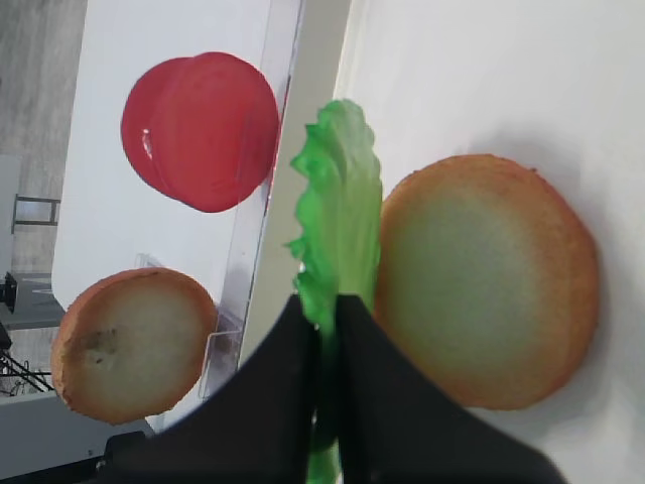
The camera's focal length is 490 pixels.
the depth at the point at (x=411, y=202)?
about 7.4 in
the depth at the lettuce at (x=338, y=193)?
about 4.6 in
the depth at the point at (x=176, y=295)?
about 11.8 in
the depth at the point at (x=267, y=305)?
about 10.8 in
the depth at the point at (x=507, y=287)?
about 6.2 in
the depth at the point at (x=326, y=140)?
about 4.7 in
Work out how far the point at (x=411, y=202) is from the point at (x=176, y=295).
about 6.9 in
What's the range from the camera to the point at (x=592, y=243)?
about 6.5 in
